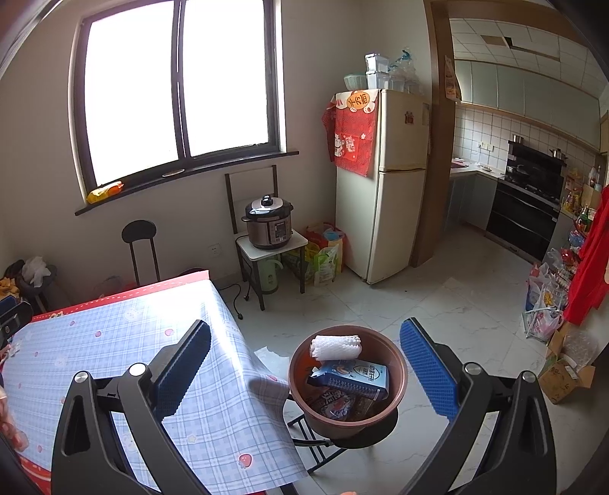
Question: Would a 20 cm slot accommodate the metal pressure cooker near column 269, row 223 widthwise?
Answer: no

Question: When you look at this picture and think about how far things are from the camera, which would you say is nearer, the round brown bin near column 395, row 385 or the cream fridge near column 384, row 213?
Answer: That's the round brown bin.

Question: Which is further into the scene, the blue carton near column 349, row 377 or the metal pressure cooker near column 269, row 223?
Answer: Looks like the metal pressure cooker.

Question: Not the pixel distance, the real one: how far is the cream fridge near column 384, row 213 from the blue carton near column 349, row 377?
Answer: Roughly 119.9 cm.

